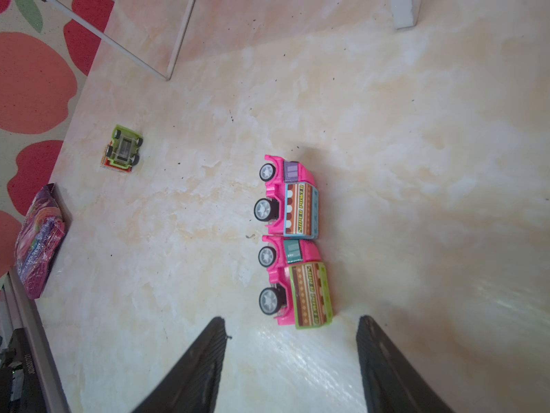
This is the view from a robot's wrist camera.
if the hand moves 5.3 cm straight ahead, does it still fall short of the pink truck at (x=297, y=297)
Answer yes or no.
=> no
